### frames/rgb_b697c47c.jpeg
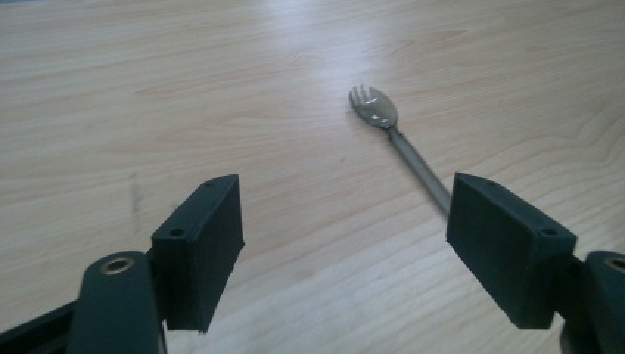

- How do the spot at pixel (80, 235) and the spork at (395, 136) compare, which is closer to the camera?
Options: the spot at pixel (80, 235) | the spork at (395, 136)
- the spot at pixel (80, 235)
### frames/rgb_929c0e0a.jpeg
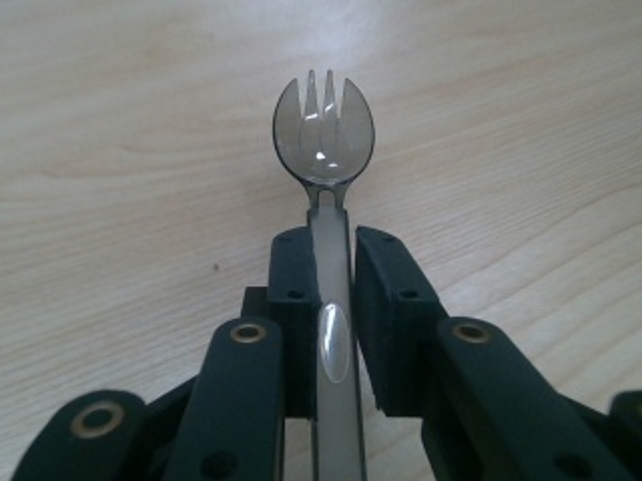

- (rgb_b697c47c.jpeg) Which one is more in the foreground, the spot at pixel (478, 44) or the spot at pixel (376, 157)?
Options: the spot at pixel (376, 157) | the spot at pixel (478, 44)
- the spot at pixel (376, 157)
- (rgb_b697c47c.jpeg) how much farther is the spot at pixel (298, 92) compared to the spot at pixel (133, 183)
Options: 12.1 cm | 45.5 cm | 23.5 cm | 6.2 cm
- 6.2 cm
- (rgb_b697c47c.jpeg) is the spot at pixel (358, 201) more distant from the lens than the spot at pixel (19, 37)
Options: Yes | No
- No
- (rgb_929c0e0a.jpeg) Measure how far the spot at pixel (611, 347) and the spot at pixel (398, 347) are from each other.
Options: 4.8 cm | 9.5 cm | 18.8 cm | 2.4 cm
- 9.5 cm
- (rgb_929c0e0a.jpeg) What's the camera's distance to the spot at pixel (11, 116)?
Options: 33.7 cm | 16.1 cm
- 16.1 cm
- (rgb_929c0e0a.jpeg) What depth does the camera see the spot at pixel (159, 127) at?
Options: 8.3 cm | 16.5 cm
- 16.5 cm
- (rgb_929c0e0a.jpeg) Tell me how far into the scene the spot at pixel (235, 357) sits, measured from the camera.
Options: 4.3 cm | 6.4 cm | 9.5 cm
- 6.4 cm
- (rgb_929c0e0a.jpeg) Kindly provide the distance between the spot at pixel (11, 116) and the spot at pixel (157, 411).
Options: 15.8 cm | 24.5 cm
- 15.8 cm
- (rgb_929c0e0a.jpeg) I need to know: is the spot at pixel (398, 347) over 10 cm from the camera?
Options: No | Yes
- No
